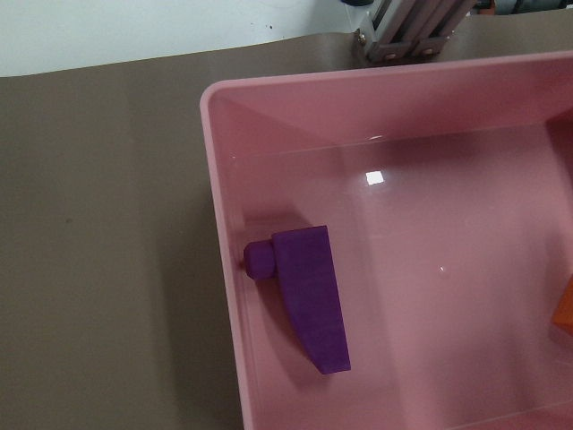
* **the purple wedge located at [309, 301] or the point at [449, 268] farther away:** point at [449, 268]
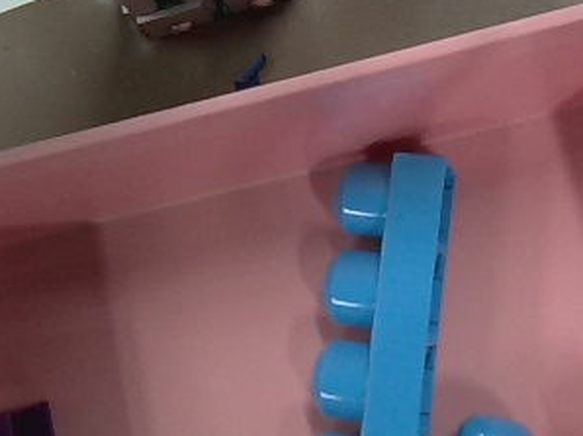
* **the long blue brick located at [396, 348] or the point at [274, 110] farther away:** long blue brick located at [396, 348]
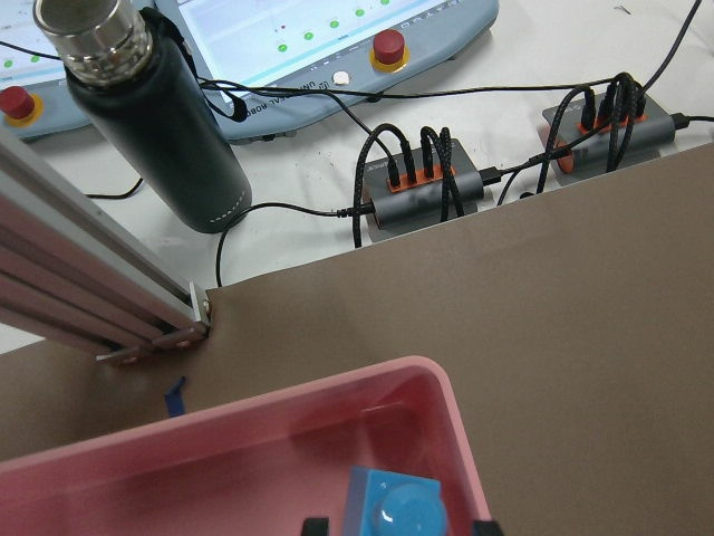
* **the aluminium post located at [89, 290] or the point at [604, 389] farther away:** point at [604, 389]
